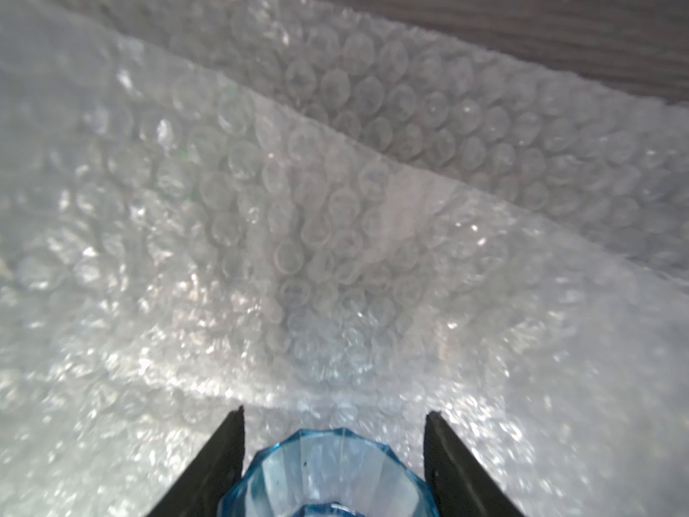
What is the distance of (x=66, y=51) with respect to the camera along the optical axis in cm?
7.5

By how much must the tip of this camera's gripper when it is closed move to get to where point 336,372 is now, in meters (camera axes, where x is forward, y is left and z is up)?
(0.017, 0.002, 0.010)

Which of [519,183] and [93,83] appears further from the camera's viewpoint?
[519,183]

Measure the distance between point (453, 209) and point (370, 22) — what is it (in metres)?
0.057

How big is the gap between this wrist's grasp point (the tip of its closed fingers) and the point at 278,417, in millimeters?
32

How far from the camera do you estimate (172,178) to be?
8.6 centimetres

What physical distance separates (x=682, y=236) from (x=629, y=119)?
4.9 cm

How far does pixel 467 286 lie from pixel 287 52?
9.1 centimetres

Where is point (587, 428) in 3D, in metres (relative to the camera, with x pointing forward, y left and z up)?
(0.131, -0.108, -0.071)

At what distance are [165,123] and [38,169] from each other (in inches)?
1.50

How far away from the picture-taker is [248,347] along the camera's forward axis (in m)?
0.106

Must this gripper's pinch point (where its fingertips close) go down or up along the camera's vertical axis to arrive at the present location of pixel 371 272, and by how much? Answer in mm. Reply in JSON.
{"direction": "up", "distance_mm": 47}

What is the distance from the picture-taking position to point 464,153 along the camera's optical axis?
0.308 feet

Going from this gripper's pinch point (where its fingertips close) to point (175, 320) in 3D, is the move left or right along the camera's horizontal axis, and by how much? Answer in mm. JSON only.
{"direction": "left", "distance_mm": 57}

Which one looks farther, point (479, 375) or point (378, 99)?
point (479, 375)

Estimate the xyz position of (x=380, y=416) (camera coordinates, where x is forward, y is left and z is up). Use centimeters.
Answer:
(11.9, -1.4, -6.1)

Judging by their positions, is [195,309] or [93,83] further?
[195,309]

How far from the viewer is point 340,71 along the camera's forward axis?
8.4 centimetres

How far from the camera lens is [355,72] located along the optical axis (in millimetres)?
85

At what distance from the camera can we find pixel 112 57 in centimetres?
7.6

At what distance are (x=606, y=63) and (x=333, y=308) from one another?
114mm

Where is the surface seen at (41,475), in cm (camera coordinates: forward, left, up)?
(10.9, 11.8, -7.9)

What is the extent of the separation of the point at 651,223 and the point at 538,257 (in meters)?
0.043

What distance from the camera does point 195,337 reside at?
0.102m

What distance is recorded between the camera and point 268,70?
8.2cm
